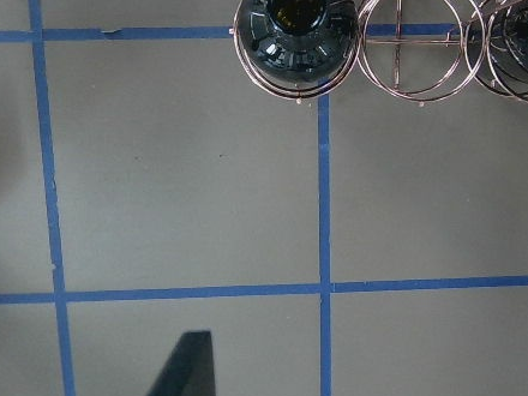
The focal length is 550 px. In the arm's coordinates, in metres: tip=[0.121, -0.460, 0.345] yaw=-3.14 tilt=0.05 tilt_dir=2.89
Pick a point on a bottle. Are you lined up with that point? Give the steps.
Bottle: at (295, 27)
Spot straight below the gripper: (335, 158)
Gap right in the image ≈ -0.025 m
Gap up in the image ≈ 0.096 m
Image right, in the arm's axes = (cos(yaw), sin(yaw)) = (cos(-3.14), sin(-3.14)) = (-1.000, -0.002)
Image up, in the arm's axes = (-sin(yaw), cos(yaw)) = (0.002, -1.000)
Move = gap right × image right + gap up × image up = -0.025 × (-1.000, -0.002) + 0.096 × (0.002, -1.000) = (0.025, -0.096) m
Goal = tip + move = (0.121, -0.460) + (0.025, -0.096) = (0.146, -0.556) m
Distance to move = √(0.025² + (-0.096)²) = 0.099 m
Lined up (within 0.02 m)? 0.099 ≥ 0.02, so no
